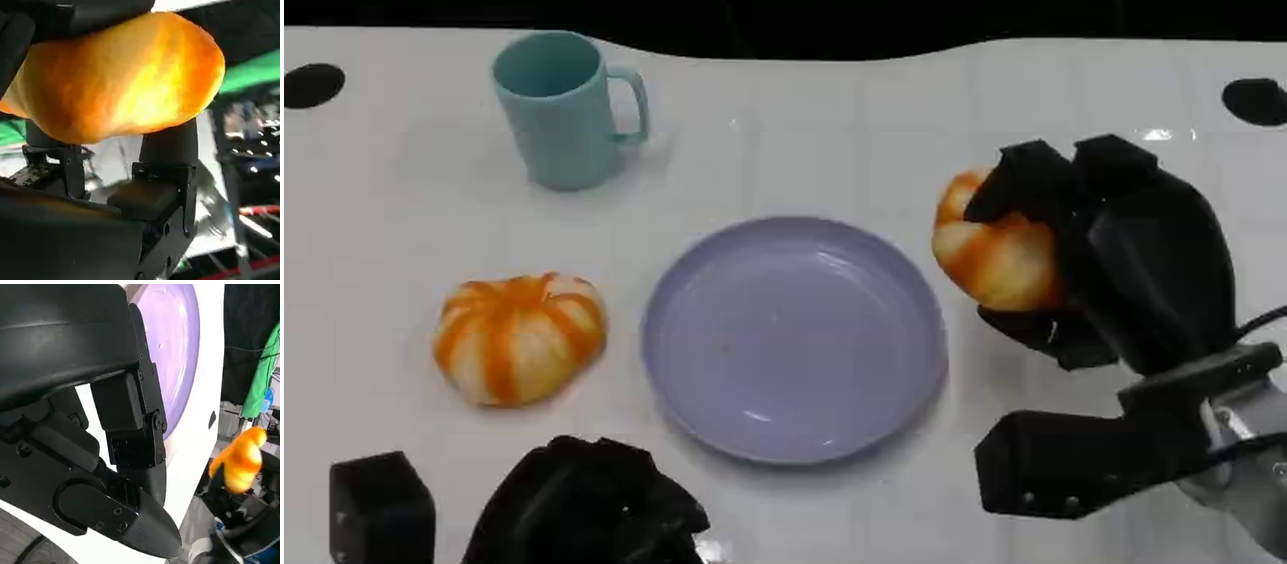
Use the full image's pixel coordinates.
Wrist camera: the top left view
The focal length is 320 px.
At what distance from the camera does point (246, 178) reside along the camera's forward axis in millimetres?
5341

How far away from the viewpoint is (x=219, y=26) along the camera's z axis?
0.787m

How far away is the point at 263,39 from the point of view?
2.534ft

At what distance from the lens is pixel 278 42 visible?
773 millimetres

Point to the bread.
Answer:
(117, 78)

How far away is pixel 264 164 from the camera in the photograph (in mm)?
5239

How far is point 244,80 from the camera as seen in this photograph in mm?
837

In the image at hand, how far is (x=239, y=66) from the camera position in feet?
2.591
